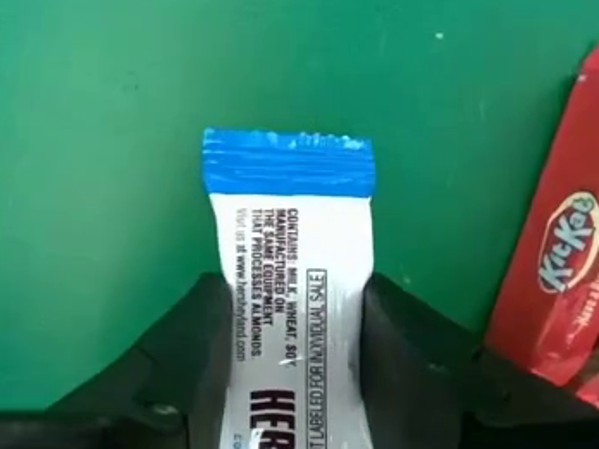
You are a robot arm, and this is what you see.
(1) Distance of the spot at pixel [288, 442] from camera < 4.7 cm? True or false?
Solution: false
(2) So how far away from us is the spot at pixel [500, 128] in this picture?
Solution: Maybe 11.8 cm.
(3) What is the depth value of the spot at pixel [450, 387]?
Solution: 6.6 cm.
